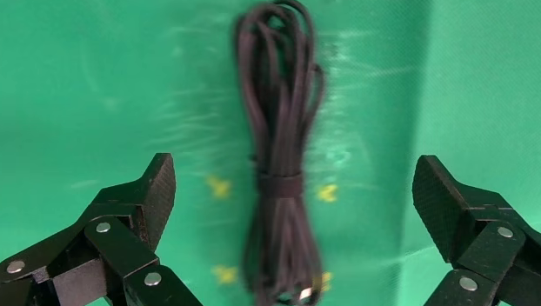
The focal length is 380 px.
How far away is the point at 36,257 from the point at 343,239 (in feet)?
0.544

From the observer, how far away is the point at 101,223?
108 millimetres

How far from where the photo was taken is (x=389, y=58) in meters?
0.194

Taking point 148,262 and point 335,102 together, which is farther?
point 335,102

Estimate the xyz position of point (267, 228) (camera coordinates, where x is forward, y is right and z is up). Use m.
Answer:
(0.216, -0.002, -0.043)

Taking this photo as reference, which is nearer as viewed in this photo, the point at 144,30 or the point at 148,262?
the point at 148,262

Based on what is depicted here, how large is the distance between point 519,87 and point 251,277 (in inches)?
7.21

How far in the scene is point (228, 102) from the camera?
0.674ft

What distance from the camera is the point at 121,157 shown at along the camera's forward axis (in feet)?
0.717

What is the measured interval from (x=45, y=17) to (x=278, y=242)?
175 mm

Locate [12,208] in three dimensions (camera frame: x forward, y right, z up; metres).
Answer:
(0.233, -0.158, -0.034)

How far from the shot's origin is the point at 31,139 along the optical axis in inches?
8.61

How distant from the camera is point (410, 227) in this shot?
0.221m

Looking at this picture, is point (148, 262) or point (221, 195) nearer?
point (148, 262)

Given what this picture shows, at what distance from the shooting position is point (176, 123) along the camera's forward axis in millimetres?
211

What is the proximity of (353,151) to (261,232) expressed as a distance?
7.0 cm

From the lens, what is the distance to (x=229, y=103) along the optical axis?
205 millimetres
